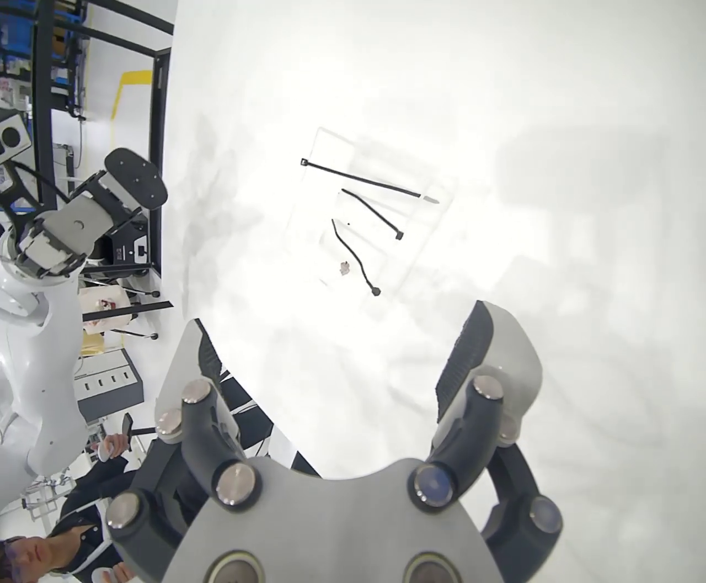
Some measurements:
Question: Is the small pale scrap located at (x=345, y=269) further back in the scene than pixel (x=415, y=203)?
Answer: Yep.

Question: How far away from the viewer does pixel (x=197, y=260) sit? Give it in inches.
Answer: Roughly 16.1 inches.

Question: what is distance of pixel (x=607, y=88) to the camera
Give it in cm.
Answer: Roughly 11.6 centimeters.

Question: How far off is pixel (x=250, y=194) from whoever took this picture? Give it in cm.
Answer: Roughly 30.6 centimeters.

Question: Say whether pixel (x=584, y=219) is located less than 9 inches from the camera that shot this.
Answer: Yep.

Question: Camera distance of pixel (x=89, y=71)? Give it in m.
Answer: Roughly 2.660 meters.

